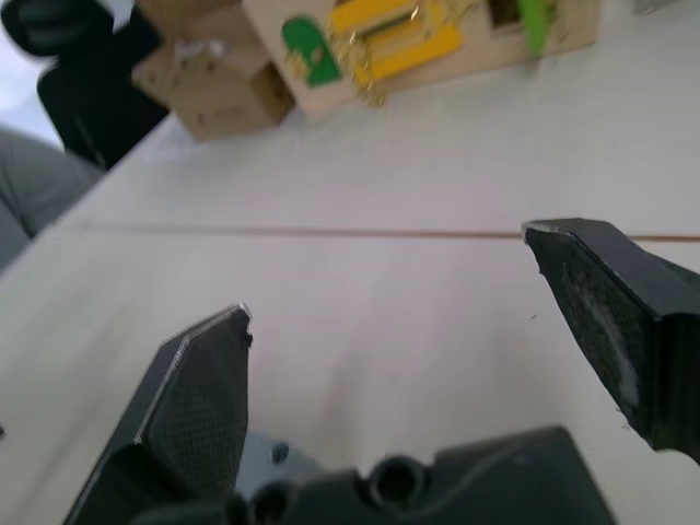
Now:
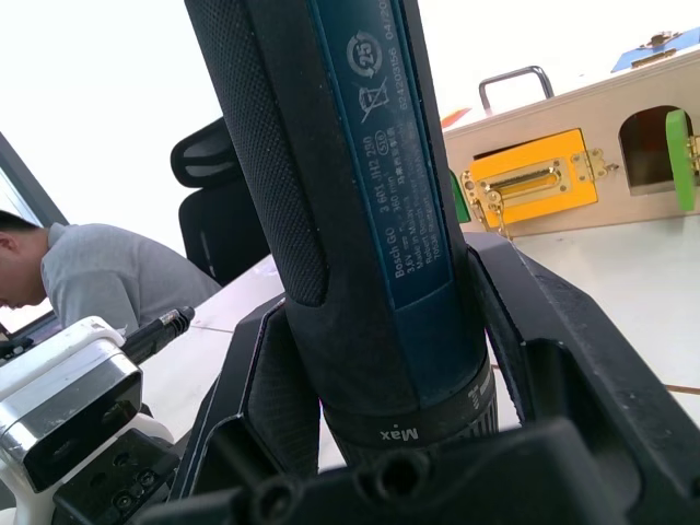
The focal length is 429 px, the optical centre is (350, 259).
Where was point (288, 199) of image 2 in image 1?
moved
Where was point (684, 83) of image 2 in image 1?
out of view
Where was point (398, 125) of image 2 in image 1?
moved
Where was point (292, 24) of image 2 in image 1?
moved
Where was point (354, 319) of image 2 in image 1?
moved
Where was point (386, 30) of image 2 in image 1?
out of view
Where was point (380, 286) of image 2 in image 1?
moved
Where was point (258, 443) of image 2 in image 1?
on the gripper
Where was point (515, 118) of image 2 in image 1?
out of view
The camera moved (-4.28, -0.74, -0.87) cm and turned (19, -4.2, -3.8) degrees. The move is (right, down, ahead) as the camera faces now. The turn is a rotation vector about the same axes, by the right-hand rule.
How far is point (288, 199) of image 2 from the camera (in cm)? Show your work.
Same point in image 1: it moved, so can't triangulate
Depth by eye: about 6.3 cm
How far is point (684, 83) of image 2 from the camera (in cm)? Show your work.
Same point in image 1: out of view, so can't triangulate
Depth by eye: about 29.6 cm
